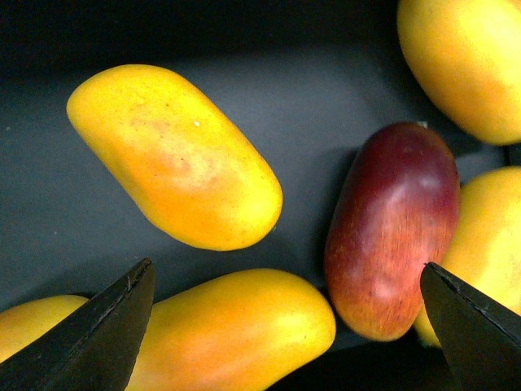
> In this image, is the yellow-orange mango @ (236, 325) less than 10 cm from the tips of the fingers?
(A) No
(B) Yes
(B) Yes
